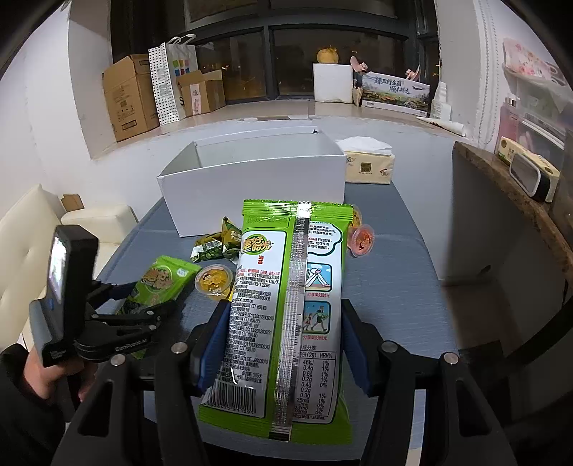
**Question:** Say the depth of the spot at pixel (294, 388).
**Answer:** 0.086 metres

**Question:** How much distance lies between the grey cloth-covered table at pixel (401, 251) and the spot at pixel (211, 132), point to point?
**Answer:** 0.582 metres

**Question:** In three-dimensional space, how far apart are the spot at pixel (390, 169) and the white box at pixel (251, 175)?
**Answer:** 0.322 metres

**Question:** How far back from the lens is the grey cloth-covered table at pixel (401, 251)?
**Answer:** 0.304 metres

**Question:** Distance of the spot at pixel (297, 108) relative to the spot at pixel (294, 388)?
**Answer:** 0.744 metres

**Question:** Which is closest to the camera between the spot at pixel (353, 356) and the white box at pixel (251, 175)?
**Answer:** the spot at pixel (353, 356)

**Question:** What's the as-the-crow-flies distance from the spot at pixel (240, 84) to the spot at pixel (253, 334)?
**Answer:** 1.199 metres

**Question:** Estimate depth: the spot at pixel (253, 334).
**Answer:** 0.100 metres

